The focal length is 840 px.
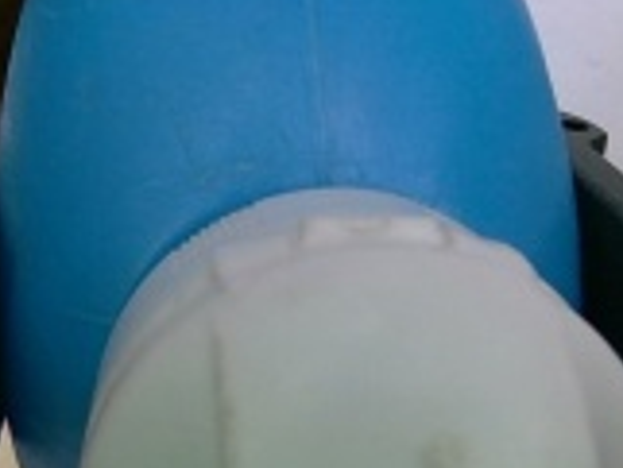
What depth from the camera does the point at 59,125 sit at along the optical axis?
0.083 metres

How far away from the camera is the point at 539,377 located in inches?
2.33

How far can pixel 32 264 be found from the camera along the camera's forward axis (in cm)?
8.4

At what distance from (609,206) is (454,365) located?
4.5 centimetres

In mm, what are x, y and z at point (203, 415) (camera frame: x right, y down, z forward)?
(-7, 12, 56)

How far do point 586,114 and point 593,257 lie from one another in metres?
0.344

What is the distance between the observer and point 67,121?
3.24 inches

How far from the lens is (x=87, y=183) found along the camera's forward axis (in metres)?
0.081

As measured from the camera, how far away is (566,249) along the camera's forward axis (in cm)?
9.6

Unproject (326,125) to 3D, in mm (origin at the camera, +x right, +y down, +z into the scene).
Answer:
(1, -10, 80)

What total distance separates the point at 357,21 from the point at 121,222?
0.100 feet

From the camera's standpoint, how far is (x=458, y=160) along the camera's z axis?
0.085 m

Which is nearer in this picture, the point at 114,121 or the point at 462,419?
the point at 462,419

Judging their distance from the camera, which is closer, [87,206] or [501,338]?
[501,338]

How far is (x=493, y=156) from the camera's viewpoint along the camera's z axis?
8.8cm

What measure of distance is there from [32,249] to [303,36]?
0.035 m

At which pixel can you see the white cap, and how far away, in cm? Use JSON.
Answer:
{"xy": [365, 435], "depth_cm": 5.5}
